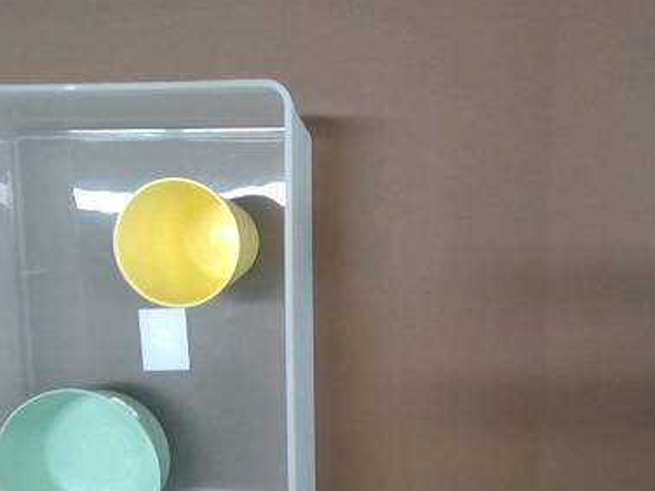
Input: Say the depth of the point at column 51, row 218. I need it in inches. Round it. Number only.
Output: 20
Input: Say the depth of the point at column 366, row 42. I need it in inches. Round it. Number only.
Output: 19
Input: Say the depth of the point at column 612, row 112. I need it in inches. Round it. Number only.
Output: 18
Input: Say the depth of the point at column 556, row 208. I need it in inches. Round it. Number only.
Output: 18
